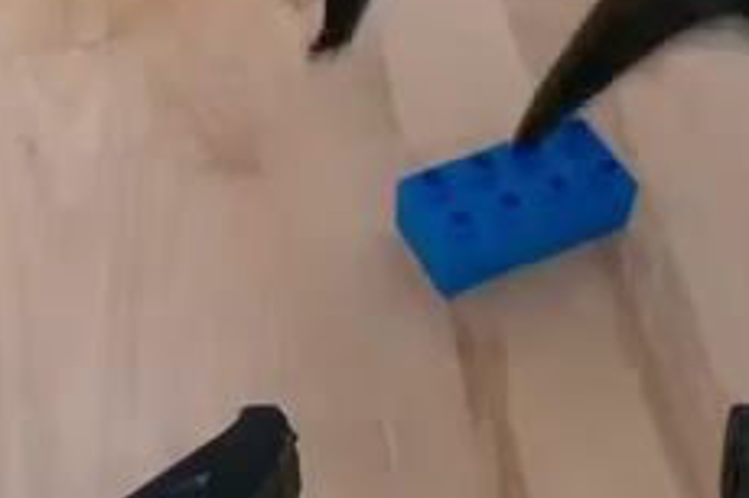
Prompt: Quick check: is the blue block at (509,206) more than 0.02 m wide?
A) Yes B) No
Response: A) Yes

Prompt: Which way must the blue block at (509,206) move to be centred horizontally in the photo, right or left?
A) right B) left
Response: B) left

